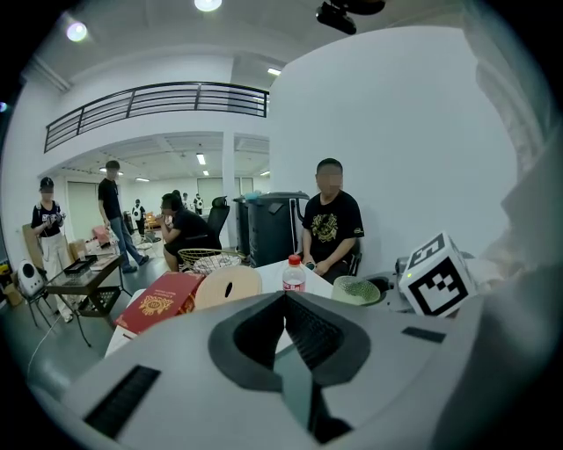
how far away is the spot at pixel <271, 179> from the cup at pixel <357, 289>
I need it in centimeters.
268.4
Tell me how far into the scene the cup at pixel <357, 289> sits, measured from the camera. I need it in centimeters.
20.1
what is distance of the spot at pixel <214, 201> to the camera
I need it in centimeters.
185.0
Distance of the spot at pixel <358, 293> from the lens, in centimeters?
19.7
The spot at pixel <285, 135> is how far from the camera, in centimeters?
201.2
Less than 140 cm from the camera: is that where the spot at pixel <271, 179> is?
no
